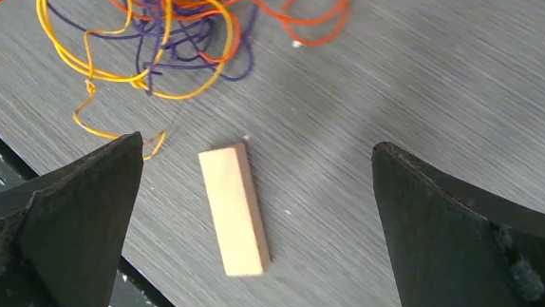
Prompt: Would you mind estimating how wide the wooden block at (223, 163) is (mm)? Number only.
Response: 27

